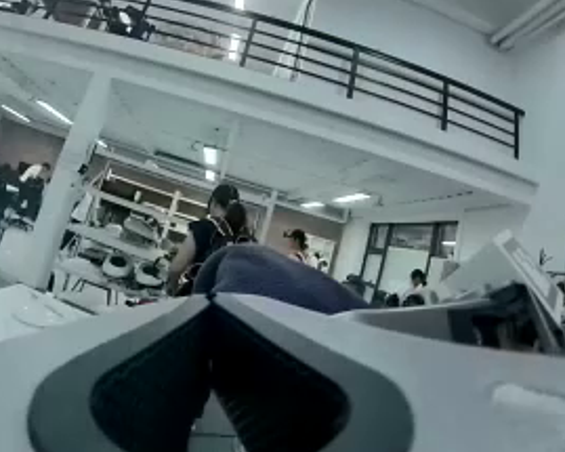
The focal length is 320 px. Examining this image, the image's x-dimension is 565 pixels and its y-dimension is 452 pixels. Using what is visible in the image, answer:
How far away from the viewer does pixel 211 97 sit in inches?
117.16

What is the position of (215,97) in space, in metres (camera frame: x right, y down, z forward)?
(-0.666, -1.297, 2.985)

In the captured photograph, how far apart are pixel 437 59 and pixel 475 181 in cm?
187.9

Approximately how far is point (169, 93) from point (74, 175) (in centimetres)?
130.2

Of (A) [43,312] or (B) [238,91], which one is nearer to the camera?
(A) [43,312]

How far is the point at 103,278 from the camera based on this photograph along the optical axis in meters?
2.968

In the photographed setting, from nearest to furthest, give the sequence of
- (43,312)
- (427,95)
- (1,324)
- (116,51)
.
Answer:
(1,324), (43,312), (116,51), (427,95)

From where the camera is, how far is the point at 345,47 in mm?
3581

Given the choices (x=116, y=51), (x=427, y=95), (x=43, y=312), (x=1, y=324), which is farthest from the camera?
(x=427, y=95)

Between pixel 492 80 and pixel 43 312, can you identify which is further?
pixel 492 80

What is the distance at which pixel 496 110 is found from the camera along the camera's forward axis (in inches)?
168.55

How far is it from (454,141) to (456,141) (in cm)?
3.4

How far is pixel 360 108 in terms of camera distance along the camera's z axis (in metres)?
3.275

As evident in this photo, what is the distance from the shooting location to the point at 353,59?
3.559 m

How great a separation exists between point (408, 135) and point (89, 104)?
351.1 centimetres

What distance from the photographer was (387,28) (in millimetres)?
3935

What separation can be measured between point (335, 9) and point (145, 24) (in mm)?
2595

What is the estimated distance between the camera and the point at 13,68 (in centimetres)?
362.4

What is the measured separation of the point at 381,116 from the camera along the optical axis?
10.942 feet

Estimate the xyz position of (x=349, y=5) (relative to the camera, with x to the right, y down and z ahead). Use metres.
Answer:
(1.081, -3.007, 3.777)

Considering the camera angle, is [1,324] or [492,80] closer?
[1,324]

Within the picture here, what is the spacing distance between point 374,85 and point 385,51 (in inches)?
26.85

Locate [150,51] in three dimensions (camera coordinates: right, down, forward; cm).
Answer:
(-134.8, -178.3, 273.4)
